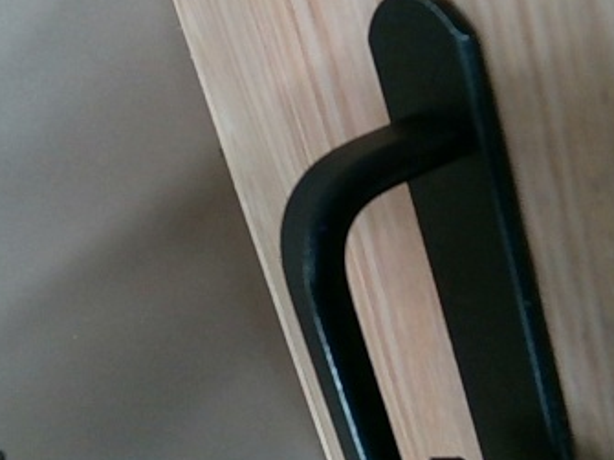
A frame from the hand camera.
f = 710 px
(1) Estimate the true distance between the spot at (488, 24) and the spot at (250, 140). In inches, please. Number only.
Solution: 7.1
(2) How far off is the spot at (154, 398) from whoever took this picture? In inches, please. Number only.
Solution: 14.7
(3) Between the spot at (26, 405) and the spot at (371, 292), what's the distance? In inches, please. Number only.
Solution: 8.9
(4) Roughly how much farther back than the spot at (303, 297) is the spot at (250, 140)? In inches, please. Number only.
Solution: 6.4
(5) Say whether the spot at (319, 208) sits closer to the lens than the spot at (371, 292) does.
Solution: yes
(6) Next: the spot at (488, 24) or the spot at (26, 405), which is closer to the camera?
Solution: spot at (488, 24)
